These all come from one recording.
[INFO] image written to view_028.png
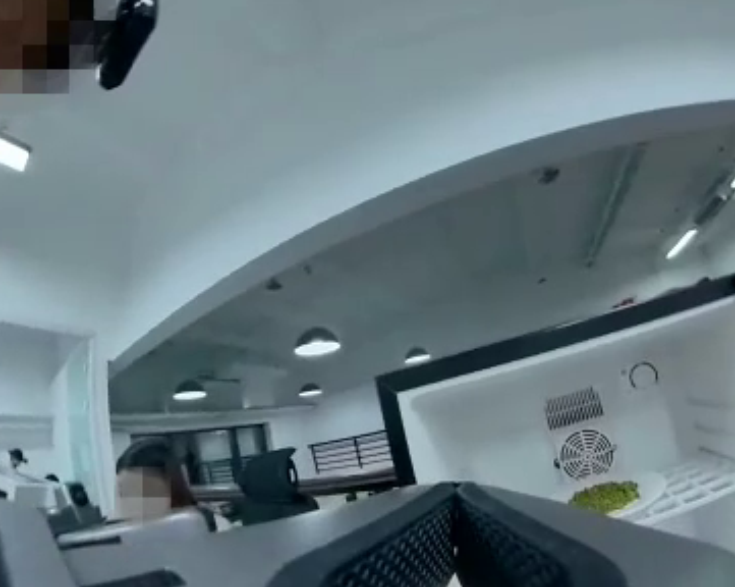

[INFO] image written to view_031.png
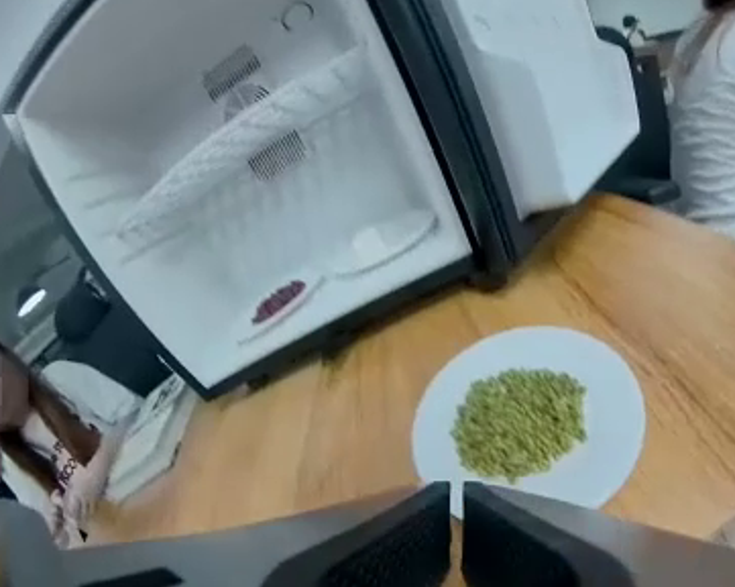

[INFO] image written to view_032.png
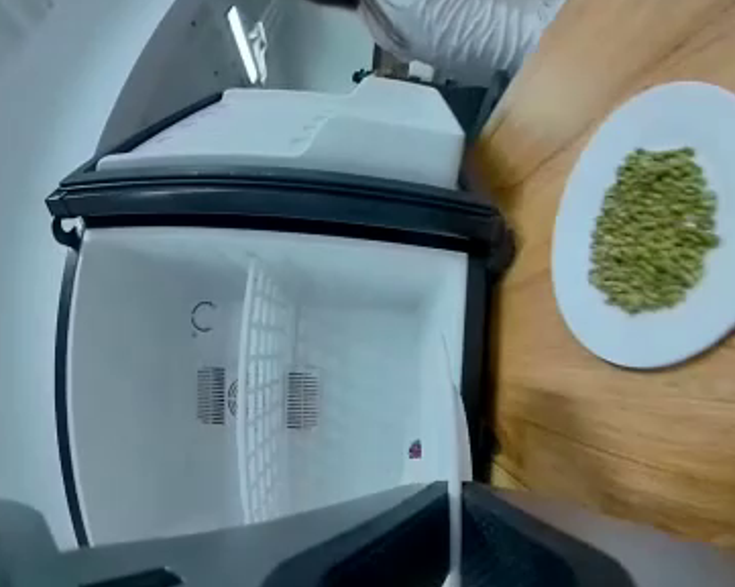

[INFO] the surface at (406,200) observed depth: 0.9 ft.
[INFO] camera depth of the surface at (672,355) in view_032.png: 0.3 ft.
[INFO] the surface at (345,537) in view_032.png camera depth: 0.2 ft.
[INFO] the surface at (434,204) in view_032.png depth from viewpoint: 0.9 ft.
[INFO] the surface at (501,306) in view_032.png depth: 1.0 ft.
